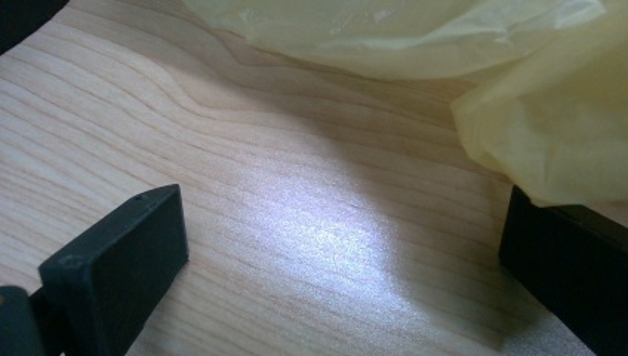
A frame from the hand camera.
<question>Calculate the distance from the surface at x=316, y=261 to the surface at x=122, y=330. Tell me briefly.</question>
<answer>I'd say 52 mm.</answer>
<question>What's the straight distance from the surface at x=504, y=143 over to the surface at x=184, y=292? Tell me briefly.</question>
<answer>roughly 94 mm</answer>
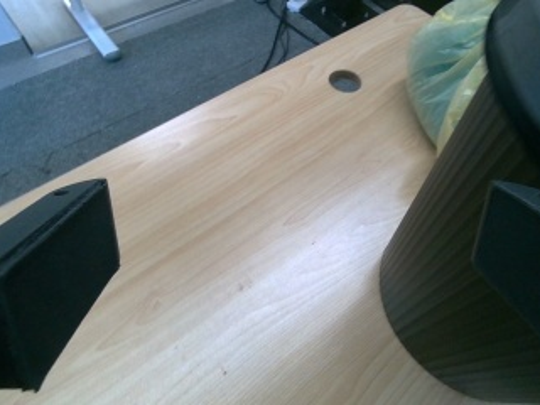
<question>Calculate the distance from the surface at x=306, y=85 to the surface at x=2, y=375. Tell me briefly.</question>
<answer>I'd say 520 mm.</answer>
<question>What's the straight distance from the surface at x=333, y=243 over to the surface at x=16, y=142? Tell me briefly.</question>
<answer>roughly 1278 mm</answer>
